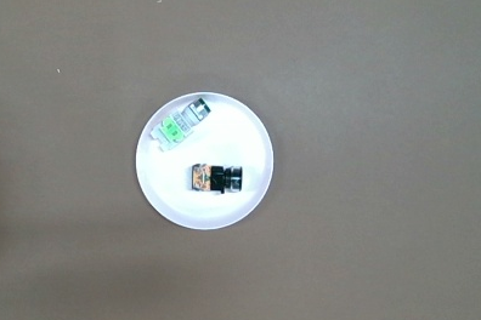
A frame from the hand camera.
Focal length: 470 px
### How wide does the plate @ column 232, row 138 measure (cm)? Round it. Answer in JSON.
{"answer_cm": 18}

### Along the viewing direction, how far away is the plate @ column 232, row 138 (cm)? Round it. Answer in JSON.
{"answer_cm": 64}

